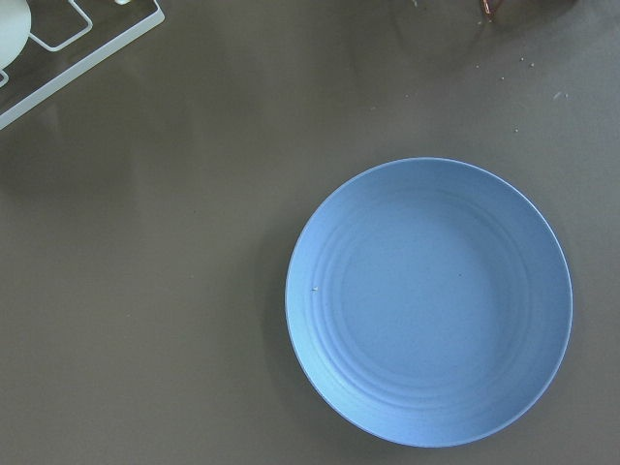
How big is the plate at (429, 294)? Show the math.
True size ≈ 22.7 cm
Edge pixels: (429, 158), (429, 446)
Size in pixels = 446 − 158 = 288 px
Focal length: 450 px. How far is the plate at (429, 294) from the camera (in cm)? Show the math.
Depth = focal length × true size ÷ size in pixels = 450 × 22.7 ÷ 288 = 35.5 cm
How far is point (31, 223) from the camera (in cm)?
38.6
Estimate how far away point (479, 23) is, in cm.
40.3
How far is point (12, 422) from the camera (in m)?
0.369
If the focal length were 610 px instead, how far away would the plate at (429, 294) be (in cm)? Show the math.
Depth = focal length × true size ÷ size in pixels = 610 × 22.7 ÷ 288 = 48.1 cm
